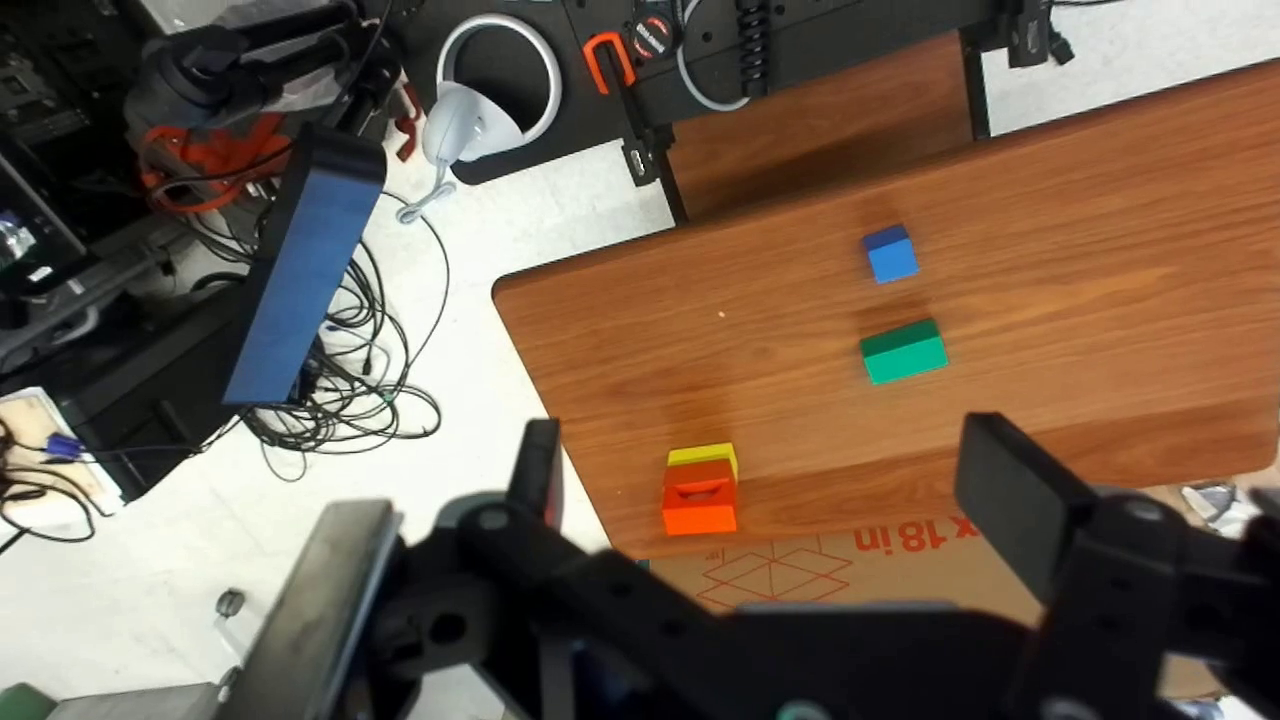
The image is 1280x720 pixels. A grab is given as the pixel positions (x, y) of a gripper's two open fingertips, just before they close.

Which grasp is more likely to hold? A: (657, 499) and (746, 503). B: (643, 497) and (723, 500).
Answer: A

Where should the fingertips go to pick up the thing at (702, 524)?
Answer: [[657, 502], [748, 489]]

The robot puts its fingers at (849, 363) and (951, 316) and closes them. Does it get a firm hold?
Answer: Yes

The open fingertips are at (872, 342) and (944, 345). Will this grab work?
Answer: No

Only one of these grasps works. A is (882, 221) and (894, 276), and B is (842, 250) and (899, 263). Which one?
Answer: A

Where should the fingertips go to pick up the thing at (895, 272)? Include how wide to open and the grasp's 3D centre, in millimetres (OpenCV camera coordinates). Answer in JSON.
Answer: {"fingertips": [[855, 262], [923, 236]], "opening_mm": 53, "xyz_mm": [192, -88, 569]}

